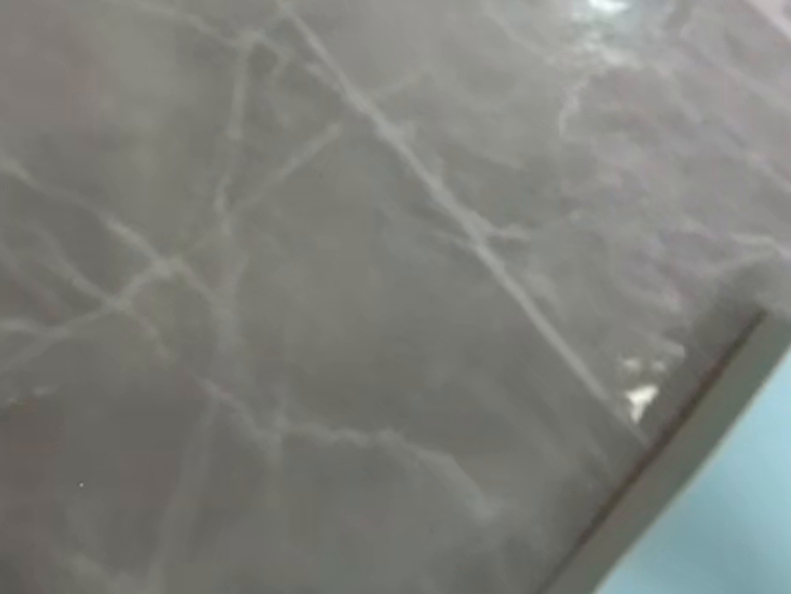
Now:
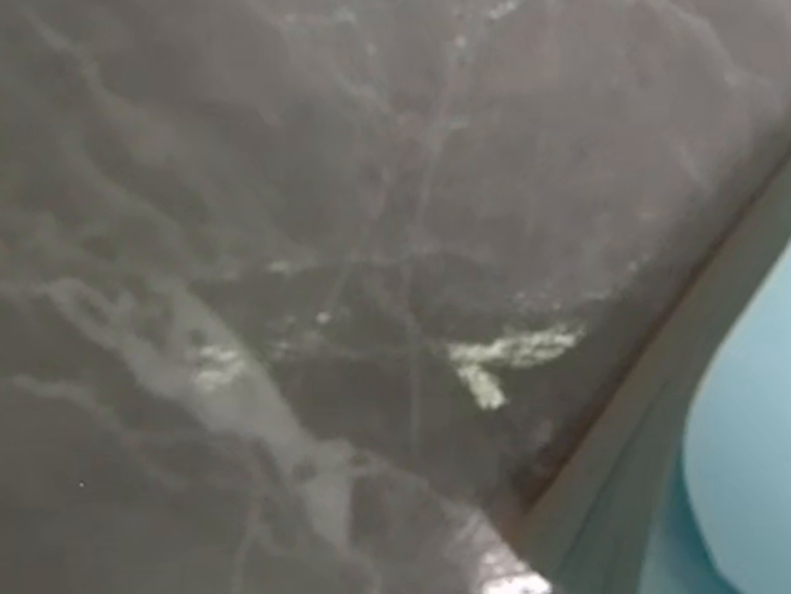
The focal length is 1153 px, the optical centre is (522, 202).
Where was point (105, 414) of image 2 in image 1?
out of view
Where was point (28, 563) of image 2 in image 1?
out of view
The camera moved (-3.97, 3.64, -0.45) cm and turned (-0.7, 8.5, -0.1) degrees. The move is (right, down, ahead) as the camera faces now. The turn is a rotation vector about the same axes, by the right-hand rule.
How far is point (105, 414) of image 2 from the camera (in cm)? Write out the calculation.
In image 1: out of view, so can't triangulate
Estimated depth ≈ 9.4 cm
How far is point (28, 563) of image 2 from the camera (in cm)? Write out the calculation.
In image 1: out of view, so can't triangulate
Estimated depth ≈ 9.3 cm
